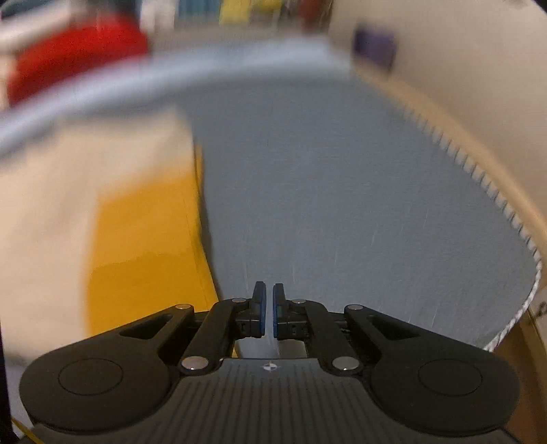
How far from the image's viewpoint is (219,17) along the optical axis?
98.6cm

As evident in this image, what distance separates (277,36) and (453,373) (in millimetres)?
1543

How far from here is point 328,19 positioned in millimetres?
1076

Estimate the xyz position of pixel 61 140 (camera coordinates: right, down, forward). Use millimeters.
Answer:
(-513, -216, 436)

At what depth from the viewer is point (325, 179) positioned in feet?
1.309

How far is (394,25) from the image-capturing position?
36.02 inches

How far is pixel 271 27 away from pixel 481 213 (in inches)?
52.74

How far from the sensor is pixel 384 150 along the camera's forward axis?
0.488m

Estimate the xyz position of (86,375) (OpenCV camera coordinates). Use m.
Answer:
(-0.045, 0.035, 0.042)

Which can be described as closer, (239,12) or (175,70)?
(175,70)

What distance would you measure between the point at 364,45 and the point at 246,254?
4.303ft

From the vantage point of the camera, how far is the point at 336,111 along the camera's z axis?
1.961 ft

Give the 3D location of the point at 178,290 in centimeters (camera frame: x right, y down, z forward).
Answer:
(-9.1, 6.0, 23.4)

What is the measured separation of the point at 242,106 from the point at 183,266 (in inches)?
18.34

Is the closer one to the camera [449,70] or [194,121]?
[194,121]

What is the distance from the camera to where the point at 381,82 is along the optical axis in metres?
0.793

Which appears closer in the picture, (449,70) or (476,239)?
(476,239)

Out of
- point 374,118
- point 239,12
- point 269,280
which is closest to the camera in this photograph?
point 269,280

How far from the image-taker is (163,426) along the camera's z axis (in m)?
0.034

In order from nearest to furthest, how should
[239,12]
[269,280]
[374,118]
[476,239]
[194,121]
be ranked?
[269,280]
[476,239]
[194,121]
[374,118]
[239,12]

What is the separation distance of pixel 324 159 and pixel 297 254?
0.215m

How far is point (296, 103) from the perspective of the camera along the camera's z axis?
1.995 feet

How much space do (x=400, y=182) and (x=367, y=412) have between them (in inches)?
17.78
